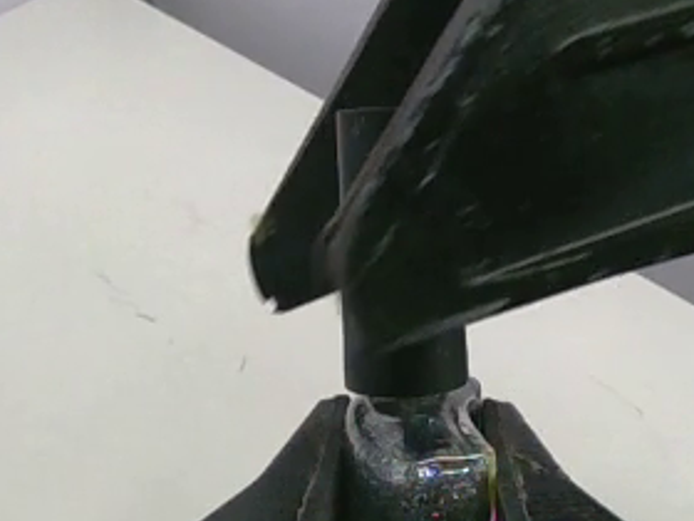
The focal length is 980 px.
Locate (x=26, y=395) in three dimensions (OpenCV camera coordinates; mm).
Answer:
(-180, 77, 560)

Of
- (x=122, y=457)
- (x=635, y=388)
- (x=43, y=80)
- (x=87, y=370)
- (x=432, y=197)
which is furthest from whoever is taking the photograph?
(x=43, y=80)

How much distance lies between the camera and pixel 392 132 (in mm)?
112

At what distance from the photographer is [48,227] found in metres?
0.657

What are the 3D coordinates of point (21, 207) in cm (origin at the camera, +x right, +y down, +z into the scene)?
(-21.4, -3.4, 66.4)

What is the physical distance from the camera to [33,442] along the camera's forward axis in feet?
1.770

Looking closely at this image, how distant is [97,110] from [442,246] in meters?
0.688

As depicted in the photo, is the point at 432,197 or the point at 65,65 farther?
the point at 65,65

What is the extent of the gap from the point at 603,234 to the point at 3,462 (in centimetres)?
48.4

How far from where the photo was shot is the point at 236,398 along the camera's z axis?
1.945 feet

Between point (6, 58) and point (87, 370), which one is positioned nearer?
point (87, 370)

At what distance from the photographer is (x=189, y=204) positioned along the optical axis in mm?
705

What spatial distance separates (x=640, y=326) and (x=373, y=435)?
2.116 ft

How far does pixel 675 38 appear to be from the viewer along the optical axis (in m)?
0.103

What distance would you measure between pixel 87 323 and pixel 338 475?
0.512 metres

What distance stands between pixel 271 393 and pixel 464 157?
511mm

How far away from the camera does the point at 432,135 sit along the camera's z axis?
10.4 centimetres

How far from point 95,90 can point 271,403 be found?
12.42 inches

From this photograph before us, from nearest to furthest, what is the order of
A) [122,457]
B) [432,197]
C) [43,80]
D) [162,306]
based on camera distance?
[432,197], [122,457], [162,306], [43,80]

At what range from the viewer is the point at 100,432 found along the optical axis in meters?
0.554

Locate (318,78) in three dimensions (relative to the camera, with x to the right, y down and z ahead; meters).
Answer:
(-0.024, -0.165, 0.904)

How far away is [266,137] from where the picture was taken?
78.2 cm

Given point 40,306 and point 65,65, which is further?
point 65,65
